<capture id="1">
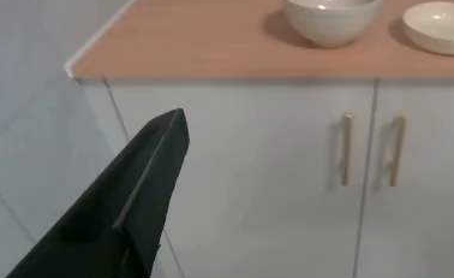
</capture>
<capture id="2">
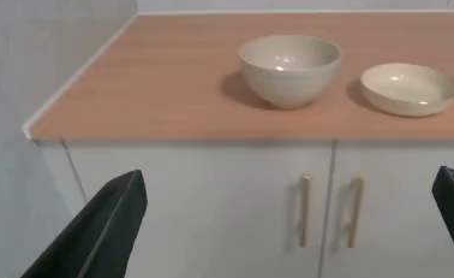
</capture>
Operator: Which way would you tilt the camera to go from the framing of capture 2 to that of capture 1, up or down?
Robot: down
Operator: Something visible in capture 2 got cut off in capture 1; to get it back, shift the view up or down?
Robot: up
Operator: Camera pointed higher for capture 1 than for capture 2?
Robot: no
